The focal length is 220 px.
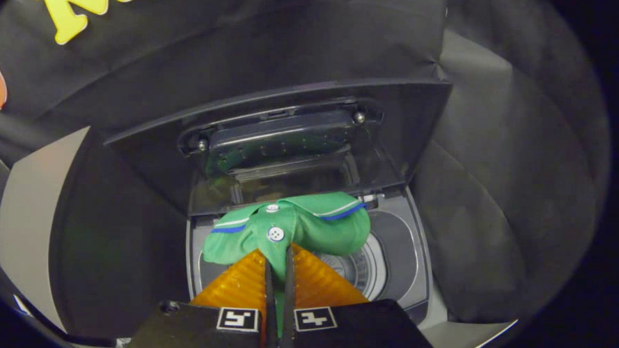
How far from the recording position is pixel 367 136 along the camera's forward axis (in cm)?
23.6

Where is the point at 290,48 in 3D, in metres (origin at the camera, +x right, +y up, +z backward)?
(-0.039, 0.372, -0.495)

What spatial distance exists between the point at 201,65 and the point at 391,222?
58.2 centimetres

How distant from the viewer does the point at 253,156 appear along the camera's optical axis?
225 mm

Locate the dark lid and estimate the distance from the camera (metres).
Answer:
(276, 138), 0.206 metres

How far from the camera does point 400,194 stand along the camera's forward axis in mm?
348

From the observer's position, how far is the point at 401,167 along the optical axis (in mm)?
306

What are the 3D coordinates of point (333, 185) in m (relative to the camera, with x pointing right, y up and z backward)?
(0.034, -0.018, -0.311)

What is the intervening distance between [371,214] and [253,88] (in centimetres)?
50.3

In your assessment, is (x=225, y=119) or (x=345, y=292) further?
(x=225, y=119)

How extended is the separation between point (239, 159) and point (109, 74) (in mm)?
528

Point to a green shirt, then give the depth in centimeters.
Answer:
(310, 229), 14.9 centimeters

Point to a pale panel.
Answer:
[33,218]

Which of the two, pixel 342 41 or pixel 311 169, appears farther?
pixel 342 41

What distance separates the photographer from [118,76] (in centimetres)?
36.5

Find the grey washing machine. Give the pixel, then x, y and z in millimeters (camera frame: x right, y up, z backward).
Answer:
[411, 253], at (169, -149, -315)

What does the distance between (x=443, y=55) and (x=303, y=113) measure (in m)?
0.555

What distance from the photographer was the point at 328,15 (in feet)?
1.362

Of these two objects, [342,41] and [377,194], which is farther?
[342,41]

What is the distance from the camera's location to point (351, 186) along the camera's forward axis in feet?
1.058

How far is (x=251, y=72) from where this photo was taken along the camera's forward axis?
53.5cm
